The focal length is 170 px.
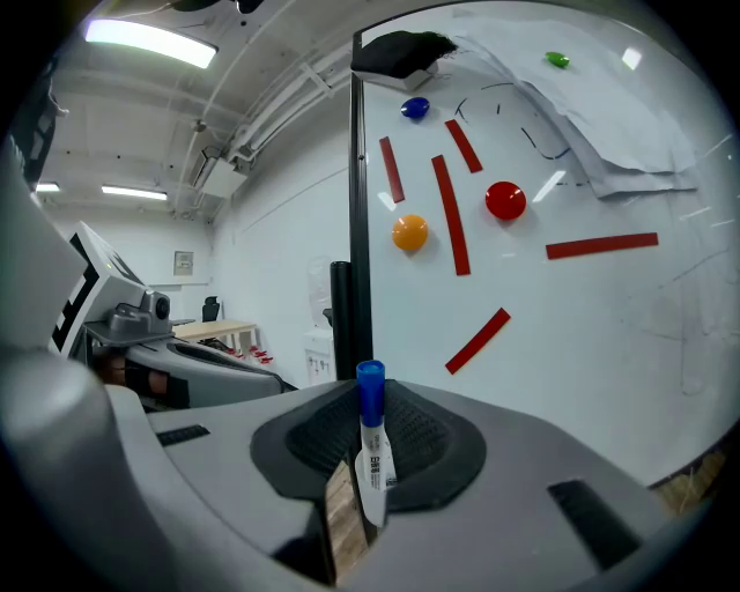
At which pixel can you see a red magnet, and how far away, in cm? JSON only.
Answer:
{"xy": [507, 200], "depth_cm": 9.5}

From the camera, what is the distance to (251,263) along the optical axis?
2.108 m

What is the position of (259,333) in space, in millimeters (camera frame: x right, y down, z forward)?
(-1481, 508, 2037)

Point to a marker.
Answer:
(374,463)

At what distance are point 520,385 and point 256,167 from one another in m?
3.525

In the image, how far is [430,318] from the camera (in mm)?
135

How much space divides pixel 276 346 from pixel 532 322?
2.199 metres

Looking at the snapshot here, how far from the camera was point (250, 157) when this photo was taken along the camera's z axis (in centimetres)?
158.6

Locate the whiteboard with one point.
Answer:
[600, 346]

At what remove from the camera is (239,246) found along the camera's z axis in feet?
7.656

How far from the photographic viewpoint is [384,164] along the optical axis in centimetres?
14.7

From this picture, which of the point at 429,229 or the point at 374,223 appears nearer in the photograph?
the point at 429,229

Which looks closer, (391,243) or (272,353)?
(391,243)

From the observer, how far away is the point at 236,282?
7.955ft

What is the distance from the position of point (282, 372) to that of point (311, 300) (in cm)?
127.0

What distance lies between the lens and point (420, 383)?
5.52 inches

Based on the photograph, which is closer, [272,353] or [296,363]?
[296,363]

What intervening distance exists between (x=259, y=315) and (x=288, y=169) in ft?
6.023

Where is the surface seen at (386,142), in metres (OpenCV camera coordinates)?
(0.015, -0.155, 0.144)

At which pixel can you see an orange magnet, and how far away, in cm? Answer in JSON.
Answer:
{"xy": [411, 232], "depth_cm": 13.0}

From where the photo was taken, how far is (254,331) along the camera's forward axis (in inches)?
81.25
